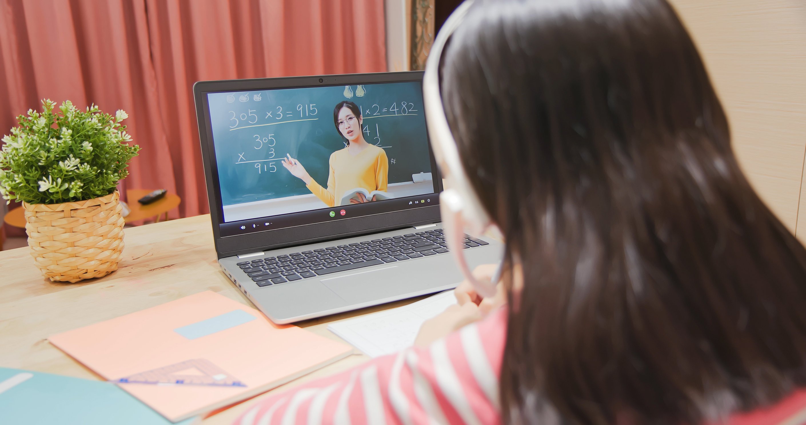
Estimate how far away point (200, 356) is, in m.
0.638
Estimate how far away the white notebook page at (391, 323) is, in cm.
70.4
